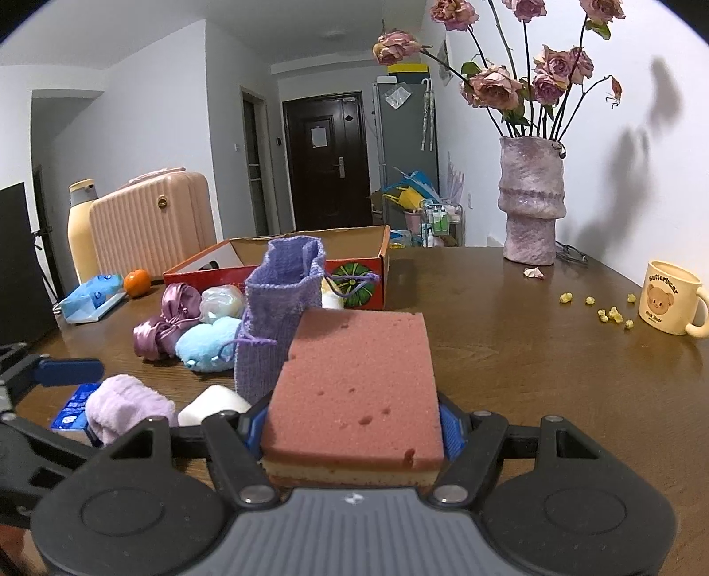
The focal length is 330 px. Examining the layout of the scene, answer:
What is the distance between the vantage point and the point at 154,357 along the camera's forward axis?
0.327 m

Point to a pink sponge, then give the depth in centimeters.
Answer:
[354,380], 12.9 centimeters

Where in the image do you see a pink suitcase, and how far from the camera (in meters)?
(150, 221), 0.582 meters

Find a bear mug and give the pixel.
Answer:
(668, 297)

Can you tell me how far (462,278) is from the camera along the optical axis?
1.678 feet

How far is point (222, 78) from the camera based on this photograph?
2.379m

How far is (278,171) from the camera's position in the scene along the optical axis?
13.558 feet

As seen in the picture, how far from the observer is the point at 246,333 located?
0.510 feet

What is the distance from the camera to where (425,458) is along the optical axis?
9.8cm

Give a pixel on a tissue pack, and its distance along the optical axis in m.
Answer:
[90, 297], 0.466 m

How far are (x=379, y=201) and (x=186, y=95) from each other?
9.527 feet

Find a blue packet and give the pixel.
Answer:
(73, 407)

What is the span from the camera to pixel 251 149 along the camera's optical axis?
3.506 meters

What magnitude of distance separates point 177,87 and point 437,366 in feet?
10.878

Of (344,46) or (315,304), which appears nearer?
(315,304)

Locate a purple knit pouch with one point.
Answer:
[283,310]

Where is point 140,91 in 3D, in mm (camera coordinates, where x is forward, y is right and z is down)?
(2110, -2112, -2243)

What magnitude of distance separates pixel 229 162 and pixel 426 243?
6.927ft

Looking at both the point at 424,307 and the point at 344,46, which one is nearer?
the point at 424,307

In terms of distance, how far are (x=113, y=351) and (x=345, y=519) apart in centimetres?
46.8

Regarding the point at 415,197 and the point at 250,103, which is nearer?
the point at 415,197

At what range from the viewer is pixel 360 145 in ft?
14.129

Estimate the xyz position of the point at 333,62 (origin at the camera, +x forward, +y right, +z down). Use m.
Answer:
(3.529, -0.301, -3.553)
